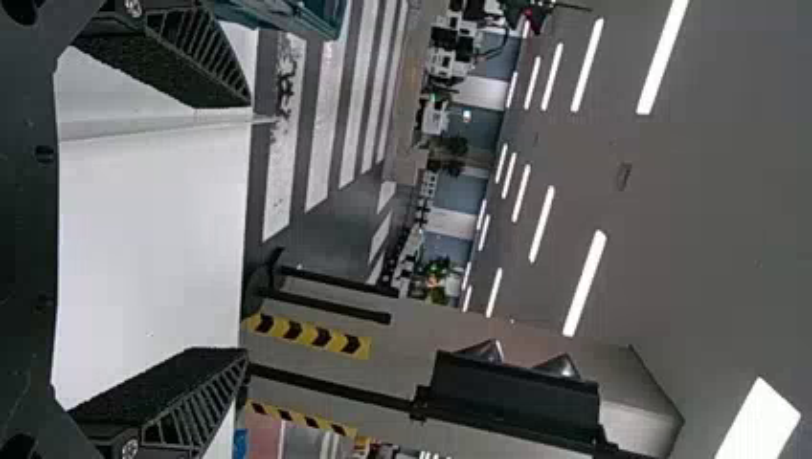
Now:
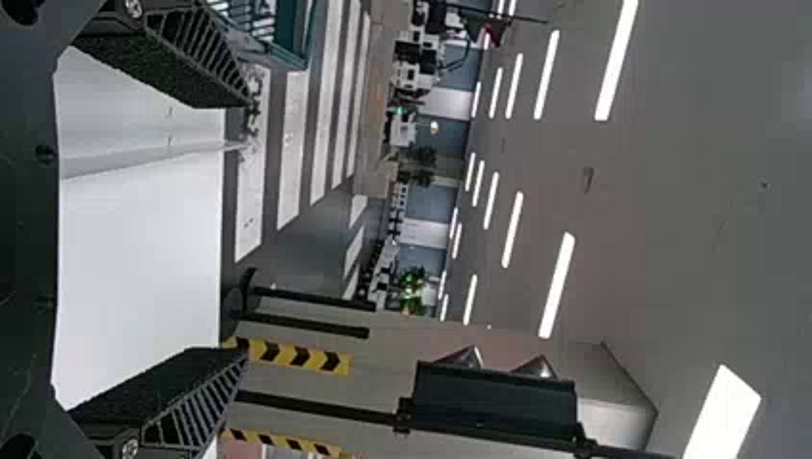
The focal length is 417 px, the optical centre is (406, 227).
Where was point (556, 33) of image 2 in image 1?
[600, 22]
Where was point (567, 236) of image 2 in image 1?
[599, 234]
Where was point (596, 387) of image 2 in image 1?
[621, 391]
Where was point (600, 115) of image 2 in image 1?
[642, 110]
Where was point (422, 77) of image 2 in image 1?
[457, 64]
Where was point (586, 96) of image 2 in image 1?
[629, 90]
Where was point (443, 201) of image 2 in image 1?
[472, 192]
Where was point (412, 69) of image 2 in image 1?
[448, 56]
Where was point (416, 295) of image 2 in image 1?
[440, 285]
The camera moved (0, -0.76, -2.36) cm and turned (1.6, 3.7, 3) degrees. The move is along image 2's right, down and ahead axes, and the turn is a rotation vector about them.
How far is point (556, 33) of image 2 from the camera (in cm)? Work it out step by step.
In image 1: (600, 22)
Lens distortion: small
Without the rotation = (600, 22) rotated by (-1.6, -3.7, -3) degrees = (556, 33)
Shift in x = 556 - 556 = 0 px, too small to triangulate
Depth by eye ≈ 592.6 cm
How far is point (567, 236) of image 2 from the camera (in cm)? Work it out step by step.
In image 1: (599, 234)
Lens distortion: small
Without the rotation = (599, 234) rotated by (-1.6, -3.7, -3) degrees = (568, 236)
Shift in x = 568 - 567 = 1 px, too small to triangulate
Depth by eye ≈ 432.2 cm
